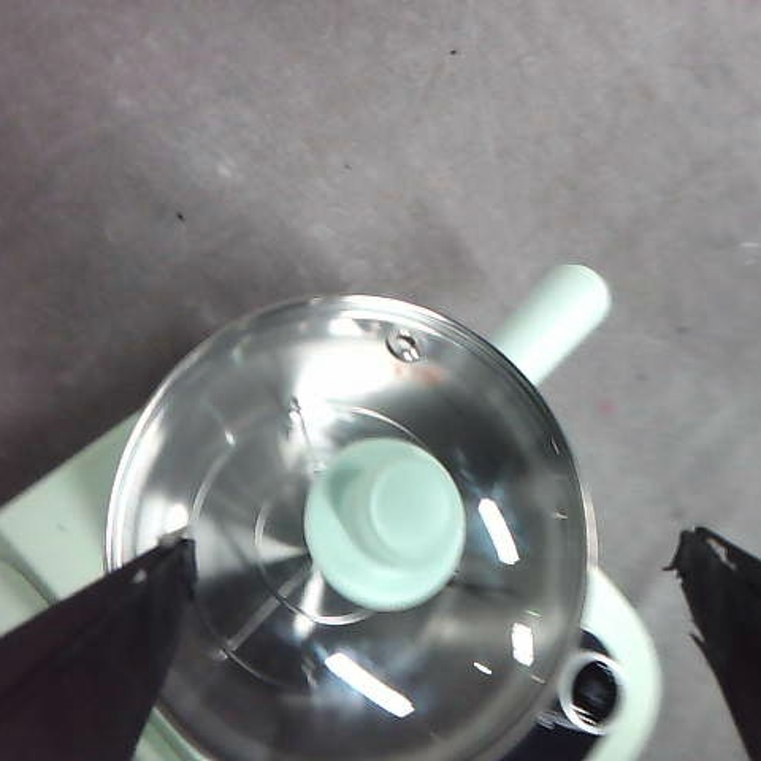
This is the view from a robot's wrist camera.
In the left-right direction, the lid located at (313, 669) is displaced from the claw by 4.2 cm to the left.
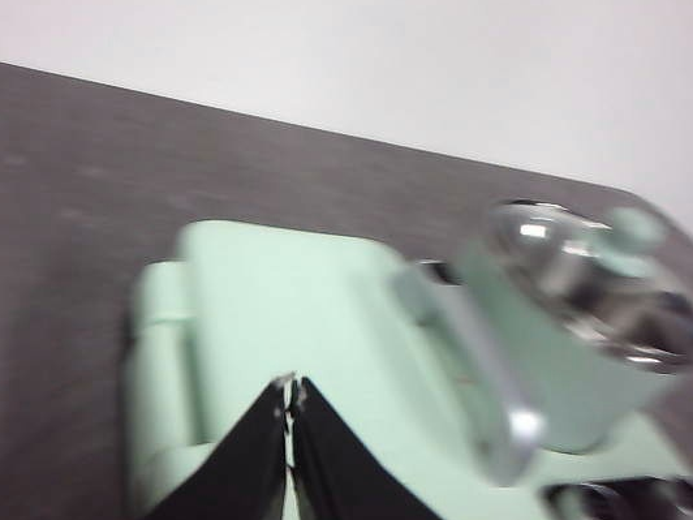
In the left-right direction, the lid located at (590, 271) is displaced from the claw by 19.2 cm to the right.
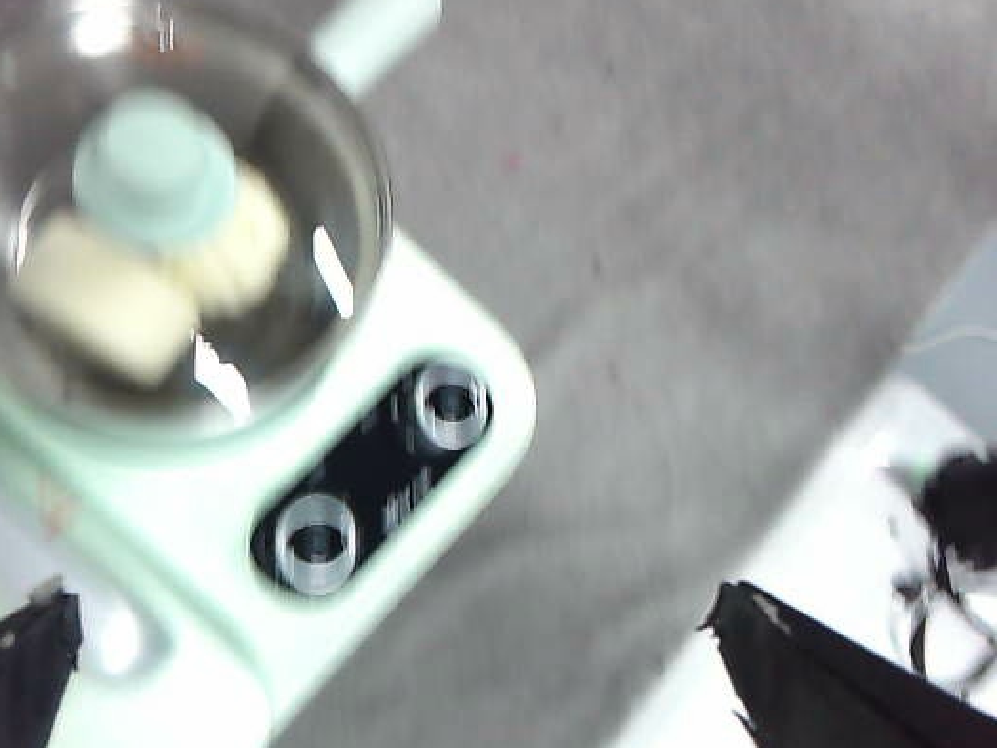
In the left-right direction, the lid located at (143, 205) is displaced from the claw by 7.6 cm to the left.
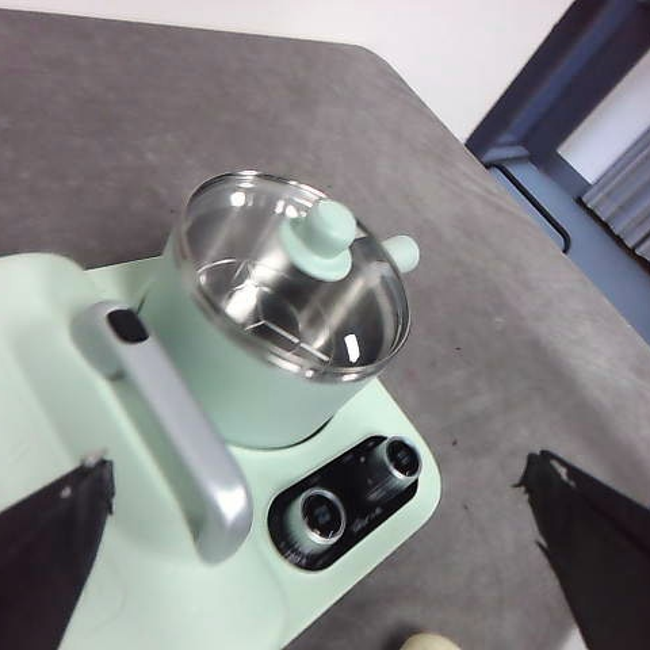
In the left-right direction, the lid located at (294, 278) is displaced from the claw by 1.8 cm to the left.
